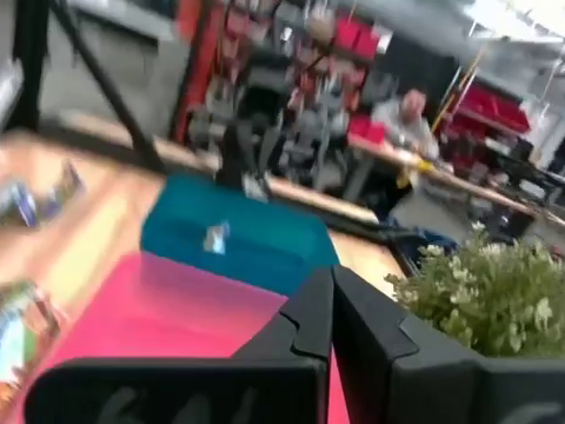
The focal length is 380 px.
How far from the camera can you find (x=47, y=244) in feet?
1.412

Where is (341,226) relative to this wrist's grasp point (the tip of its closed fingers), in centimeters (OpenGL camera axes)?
(10.5, -1.0, -64.8)

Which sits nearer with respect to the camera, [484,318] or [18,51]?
[484,318]

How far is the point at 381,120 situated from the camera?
2.436 m

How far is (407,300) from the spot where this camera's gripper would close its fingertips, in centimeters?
26.1

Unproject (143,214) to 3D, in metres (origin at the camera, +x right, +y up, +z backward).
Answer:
(-0.201, -0.004, -0.555)

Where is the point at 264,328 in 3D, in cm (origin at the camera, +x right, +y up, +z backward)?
(-0.3, -2.1, -6.8)

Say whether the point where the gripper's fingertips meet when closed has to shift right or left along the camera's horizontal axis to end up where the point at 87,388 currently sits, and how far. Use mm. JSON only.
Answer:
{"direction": "left", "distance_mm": 30}

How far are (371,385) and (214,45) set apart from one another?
2.391 m

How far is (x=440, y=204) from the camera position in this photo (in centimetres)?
362.5

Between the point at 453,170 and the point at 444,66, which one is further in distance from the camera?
the point at 444,66

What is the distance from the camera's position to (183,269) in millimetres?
377

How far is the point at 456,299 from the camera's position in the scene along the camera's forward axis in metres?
0.299

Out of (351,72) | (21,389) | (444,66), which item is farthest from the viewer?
(444,66)

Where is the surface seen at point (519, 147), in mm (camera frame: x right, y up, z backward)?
(2248, 607, -3538)

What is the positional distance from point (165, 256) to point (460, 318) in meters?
0.295

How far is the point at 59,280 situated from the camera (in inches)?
15.41

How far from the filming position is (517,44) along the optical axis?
3829 mm

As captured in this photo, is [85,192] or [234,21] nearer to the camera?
[85,192]

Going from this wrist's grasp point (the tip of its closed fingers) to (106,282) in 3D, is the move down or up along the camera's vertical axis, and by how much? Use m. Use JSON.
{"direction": "down", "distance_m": 0.041}

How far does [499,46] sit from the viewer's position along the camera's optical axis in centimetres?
386.2

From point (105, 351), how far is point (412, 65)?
4048mm

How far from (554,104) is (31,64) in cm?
478.0

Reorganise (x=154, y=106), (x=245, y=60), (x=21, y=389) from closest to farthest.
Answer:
1. (x=21, y=389)
2. (x=245, y=60)
3. (x=154, y=106)

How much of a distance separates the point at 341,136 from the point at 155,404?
2213 millimetres

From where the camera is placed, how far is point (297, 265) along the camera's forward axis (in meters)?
0.585

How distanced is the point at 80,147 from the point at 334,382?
1.788ft
